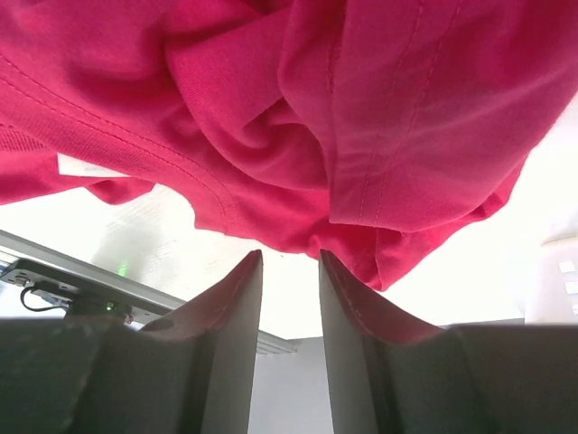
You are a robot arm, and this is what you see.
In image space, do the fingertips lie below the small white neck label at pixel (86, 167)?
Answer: Yes.
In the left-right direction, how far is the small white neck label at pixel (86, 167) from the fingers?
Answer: Probably 7.6 cm to the left.
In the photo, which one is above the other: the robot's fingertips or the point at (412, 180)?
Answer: The point at (412, 180) appears above the robot's fingertips in the photo.
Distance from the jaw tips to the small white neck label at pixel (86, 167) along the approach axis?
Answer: 1.5 cm.
